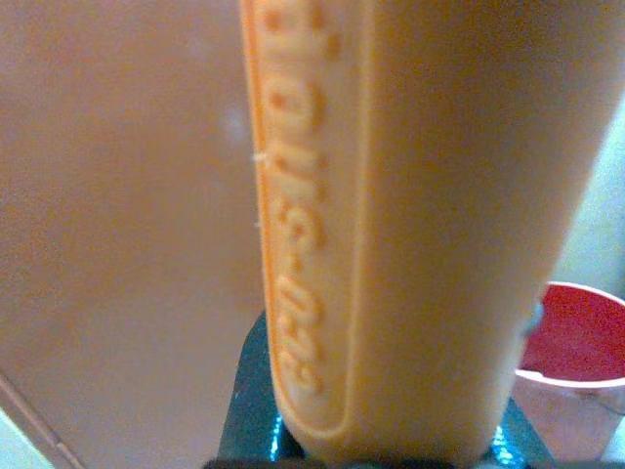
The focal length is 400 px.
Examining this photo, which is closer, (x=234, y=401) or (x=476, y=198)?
(x=476, y=198)

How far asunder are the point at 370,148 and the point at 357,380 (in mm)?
36

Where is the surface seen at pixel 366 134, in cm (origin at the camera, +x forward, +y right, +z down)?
(4.6, 0.6, -1.2)

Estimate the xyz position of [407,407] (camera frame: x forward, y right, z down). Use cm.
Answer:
(6.1, 1.4, 2.7)

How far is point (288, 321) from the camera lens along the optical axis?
0.213ft

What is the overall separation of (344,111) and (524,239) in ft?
0.092

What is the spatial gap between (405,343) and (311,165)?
2.8 centimetres

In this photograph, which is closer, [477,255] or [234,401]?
[477,255]

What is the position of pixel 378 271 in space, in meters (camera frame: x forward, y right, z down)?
(0.052, 0.008, 0.005)

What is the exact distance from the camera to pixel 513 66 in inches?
1.59

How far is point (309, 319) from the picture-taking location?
6.2 centimetres

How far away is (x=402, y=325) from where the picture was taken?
0.055 m

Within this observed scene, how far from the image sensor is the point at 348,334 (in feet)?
0.193

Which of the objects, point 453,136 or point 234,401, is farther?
point 234,401

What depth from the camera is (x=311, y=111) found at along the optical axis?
1.96 inches

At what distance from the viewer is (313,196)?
5.4cm

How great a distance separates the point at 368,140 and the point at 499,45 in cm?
1.6

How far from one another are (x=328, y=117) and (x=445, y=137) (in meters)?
0.014

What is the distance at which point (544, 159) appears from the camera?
4.6cm

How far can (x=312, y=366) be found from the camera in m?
0.064
